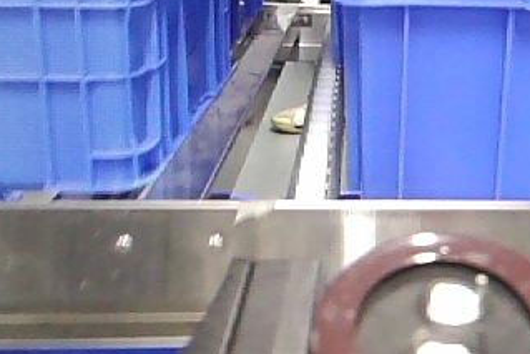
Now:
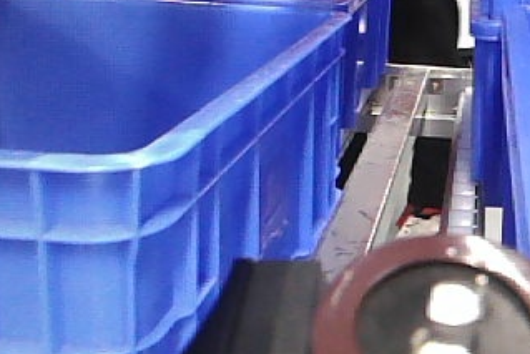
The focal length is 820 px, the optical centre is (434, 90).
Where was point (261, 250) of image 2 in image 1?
[186, 72]
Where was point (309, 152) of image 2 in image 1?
[211, 26]
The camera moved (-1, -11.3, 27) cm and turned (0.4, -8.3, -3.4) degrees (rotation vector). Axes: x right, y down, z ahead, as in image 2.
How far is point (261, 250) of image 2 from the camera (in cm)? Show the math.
In image 1: (186, 72)
Lens distortion: small
With the camera's turn undone = (186, 72) rotated by (-0.4, 8.3, 3.4) degrees = (312, 67)
Disparity in y = 67 - 250 = -183 px
Pixels from centre = 67 - 90 = -23 px
Depth = (focal length × move down - pixels from centre × move ahead) / disparity = (820 × (-11.3) - (-23) × 27) / (-183) = (-9266 - (-621)) / (-183) = -8645 / (-183) = 47.2 cm
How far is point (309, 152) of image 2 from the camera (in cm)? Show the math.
In image 1: (211, 26)
Lens distortion: small
With the camera's turn undone = (211, 26) rotated by (-0.4, 8.3, 3.4) degrees = (338, 24)
Disparity in y = 24 - 152 = -128 px
Pixels from centre = 24 - 90 = -66 px
Depth = (focal length × move down - pixels from centre × move ahead) / disparity = (820 × (-11.3) - (-66) × 27) / (-128) = (-9266 - (-1782)) / (-128) = -7484 / (-128) = 58.5 cm
